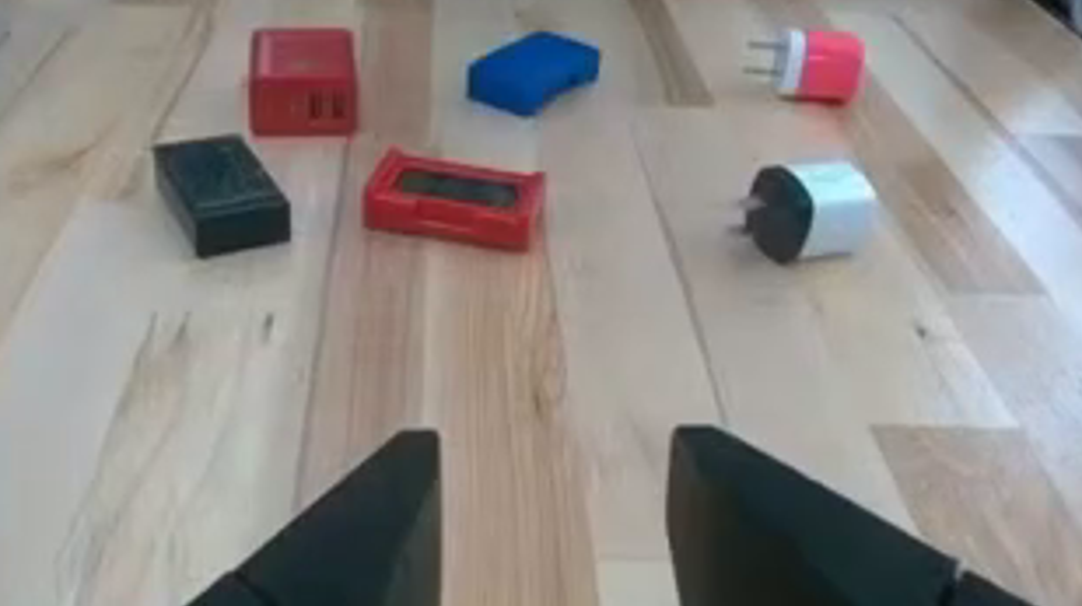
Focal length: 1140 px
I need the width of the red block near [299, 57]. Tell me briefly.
The real-world width of the red block near [299, 57] is close to 44 mm.
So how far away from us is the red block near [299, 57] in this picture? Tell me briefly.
The red block near [299, 57] is at a depth of 489 mm.
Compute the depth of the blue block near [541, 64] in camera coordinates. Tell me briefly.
Measured from the camera, the blue block near [541, 64] is 526 mm away.
